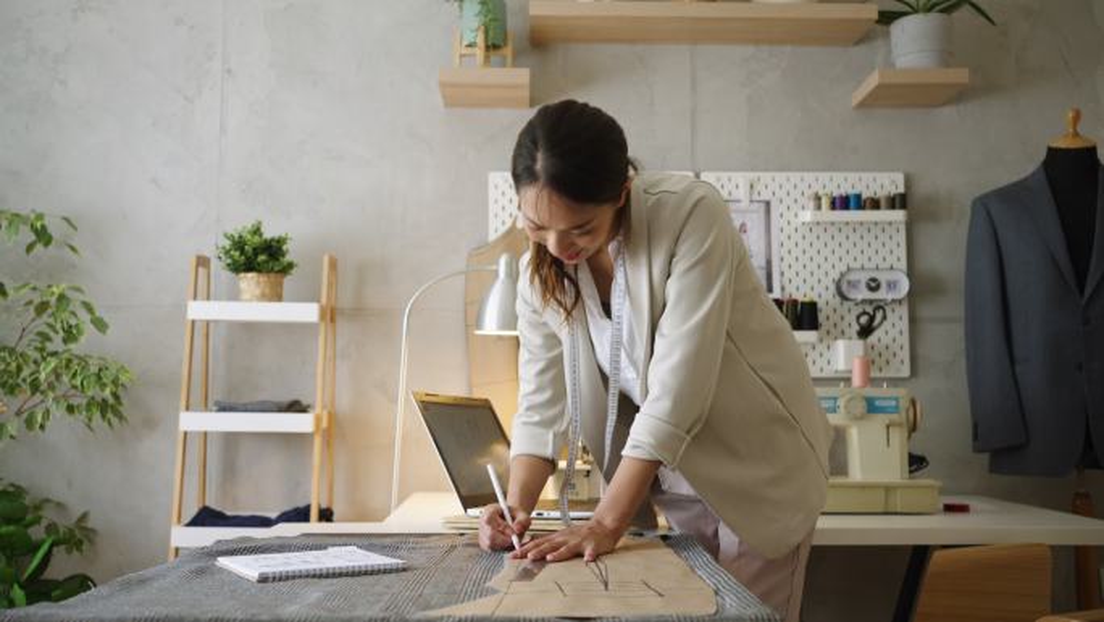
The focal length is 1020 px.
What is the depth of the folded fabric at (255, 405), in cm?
283.0
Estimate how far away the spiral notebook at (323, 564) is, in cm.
120.8
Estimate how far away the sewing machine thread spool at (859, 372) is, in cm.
264.3
